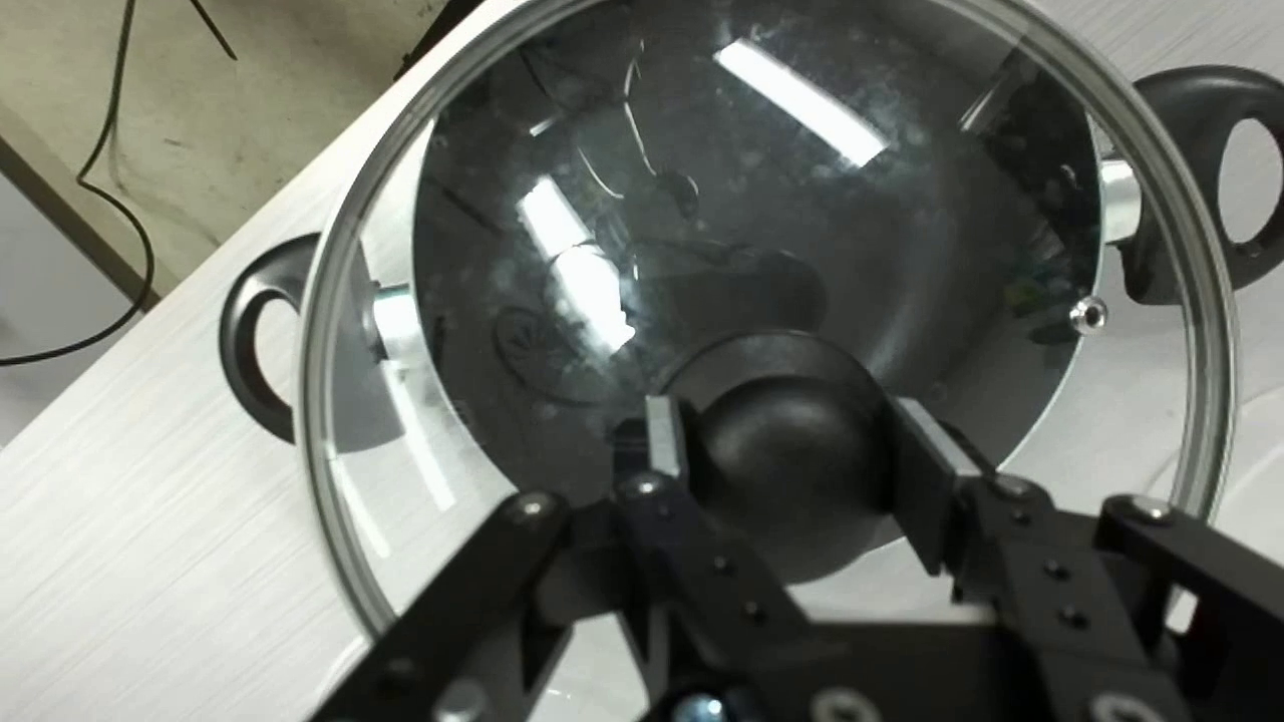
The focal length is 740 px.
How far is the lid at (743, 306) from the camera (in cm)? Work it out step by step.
Physical span ≈ 24.2 cm
Endpoints: (305, 322), (1227, 289)
Apparent span = √((1227 - 305)² + (322 - 289)²) = 923 px
Distance from the camera = focal length × physical span / apparent span = 740 × 24.2 / 923 = 19.4 cm
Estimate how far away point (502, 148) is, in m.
0.204
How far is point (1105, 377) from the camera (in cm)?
38.6
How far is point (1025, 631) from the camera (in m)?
0.087
